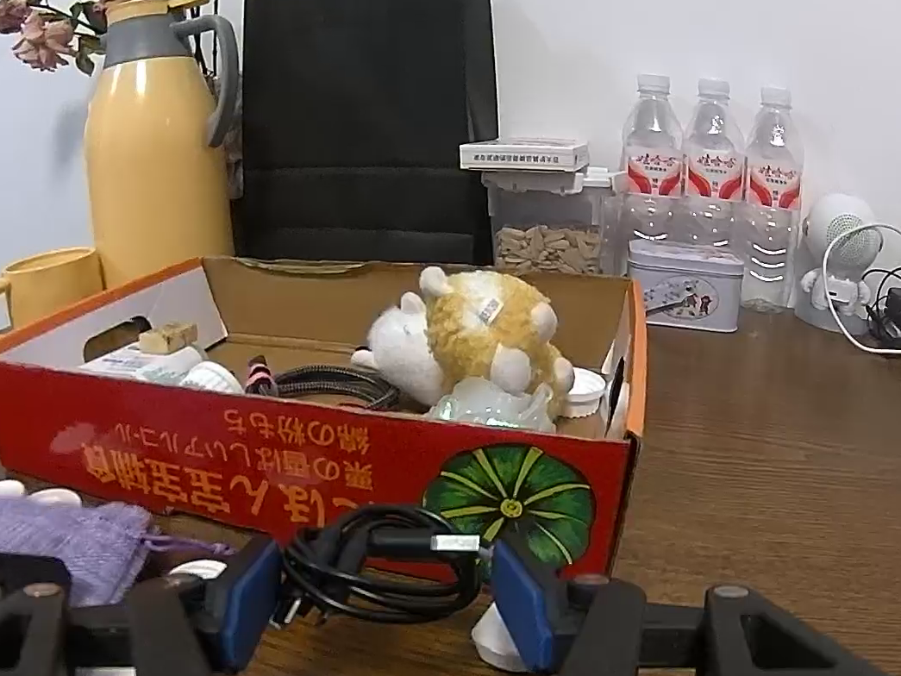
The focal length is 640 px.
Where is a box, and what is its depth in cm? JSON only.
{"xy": [278, 467], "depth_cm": 23.6}
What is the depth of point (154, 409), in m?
0.247
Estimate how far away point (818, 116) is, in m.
0.491
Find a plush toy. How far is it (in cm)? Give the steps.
Location: (493, 327)
Opposite edges: (485, 378), (509, 275)
Span in the image = √((509 − 485)² + (378 − 275)²) = 106 px
Physical span ≈ 4.7 cm
Depth = focal length × physical span / span in the image = 640 × 4.7 / 106 = 28.4 cm
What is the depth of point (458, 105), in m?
0.526
